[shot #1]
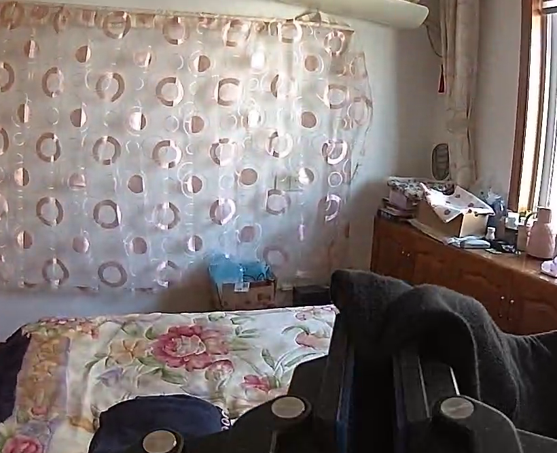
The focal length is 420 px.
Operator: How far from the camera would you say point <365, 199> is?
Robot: About 2.40 meters.
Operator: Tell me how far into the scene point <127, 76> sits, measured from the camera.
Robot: About 1.85 meters.
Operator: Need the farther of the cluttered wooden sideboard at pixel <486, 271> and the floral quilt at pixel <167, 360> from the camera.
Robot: The cluttered wooden sideboard.
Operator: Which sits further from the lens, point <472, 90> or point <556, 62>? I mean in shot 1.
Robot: Point <472, 90>.
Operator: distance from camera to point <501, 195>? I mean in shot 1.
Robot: About 1.99 meters.
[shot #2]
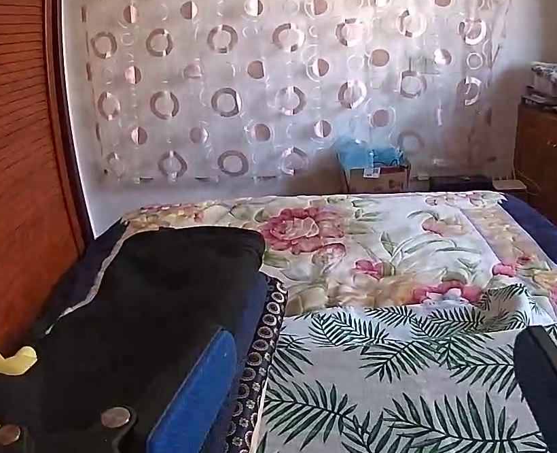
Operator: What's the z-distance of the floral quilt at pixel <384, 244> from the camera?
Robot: About 1.13 meters.
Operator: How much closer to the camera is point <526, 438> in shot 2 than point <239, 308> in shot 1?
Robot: 1.75 meters.
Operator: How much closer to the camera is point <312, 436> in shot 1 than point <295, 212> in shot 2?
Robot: 1.28 meters.
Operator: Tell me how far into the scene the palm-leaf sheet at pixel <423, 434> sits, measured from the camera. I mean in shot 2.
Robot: About 0.29 meters.
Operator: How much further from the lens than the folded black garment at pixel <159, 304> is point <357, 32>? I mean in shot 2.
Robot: About 1.47 meters.
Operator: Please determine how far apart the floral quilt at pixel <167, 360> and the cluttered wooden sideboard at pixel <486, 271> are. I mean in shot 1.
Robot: About 1.33 meters.
